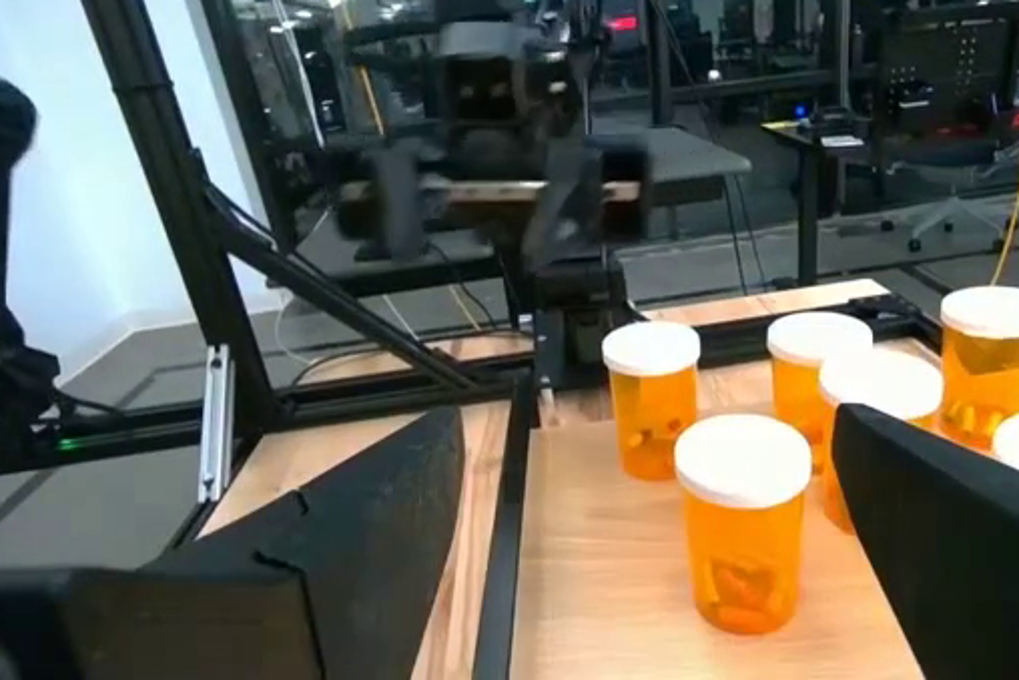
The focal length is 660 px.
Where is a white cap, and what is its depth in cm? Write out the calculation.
Location: (741, 456)
Opposite edges: (674, 461), (811, 461)
Size in pixels = 811 − 674 = 137 px
True size ≈ 4.5 cm
Distance = focal length × true size ÷ size in pixels = 660 × 4.5 ÷ 137 = 21.7 cm
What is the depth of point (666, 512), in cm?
29.2
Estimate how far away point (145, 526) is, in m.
0.591
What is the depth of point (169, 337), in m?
3.552
